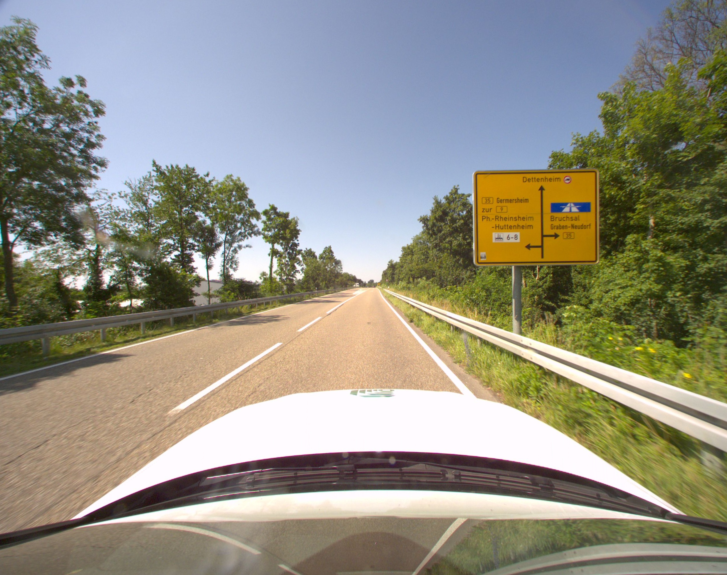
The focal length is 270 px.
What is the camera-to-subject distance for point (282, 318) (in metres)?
13.0

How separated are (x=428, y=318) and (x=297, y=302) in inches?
671

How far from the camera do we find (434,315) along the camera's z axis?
32.3ft

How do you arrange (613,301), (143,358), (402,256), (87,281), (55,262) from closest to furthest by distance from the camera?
(143,358)
(613,301)
(55,262)
(87,281)
(402,256)

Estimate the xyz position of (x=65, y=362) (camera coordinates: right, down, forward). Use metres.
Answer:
(-6.51, 1.61, 5.84)

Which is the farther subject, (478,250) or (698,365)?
(478,250)

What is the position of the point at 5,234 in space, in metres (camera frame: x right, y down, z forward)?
(-15.47, -2.14, 11.59)

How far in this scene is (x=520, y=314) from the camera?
10425 millimetres

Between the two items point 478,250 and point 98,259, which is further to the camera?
point 98,259

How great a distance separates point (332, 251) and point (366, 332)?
7255cm

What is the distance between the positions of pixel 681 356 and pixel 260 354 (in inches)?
305

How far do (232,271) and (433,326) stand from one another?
2193 centimetres

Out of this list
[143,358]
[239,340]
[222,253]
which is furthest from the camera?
[222,253]

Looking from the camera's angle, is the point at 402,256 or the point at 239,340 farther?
the point at 402,256

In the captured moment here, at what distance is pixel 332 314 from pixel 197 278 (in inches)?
387

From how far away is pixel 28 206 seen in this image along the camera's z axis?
11.3 m

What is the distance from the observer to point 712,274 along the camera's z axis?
999 cm

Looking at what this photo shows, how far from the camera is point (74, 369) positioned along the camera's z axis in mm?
5324

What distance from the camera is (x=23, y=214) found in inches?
494

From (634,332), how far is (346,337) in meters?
6.77

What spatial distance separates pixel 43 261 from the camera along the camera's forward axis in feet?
54.7

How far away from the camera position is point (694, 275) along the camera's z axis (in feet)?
30.1

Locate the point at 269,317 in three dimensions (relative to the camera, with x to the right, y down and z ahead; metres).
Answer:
(-5.08, 1.57, 13.88)
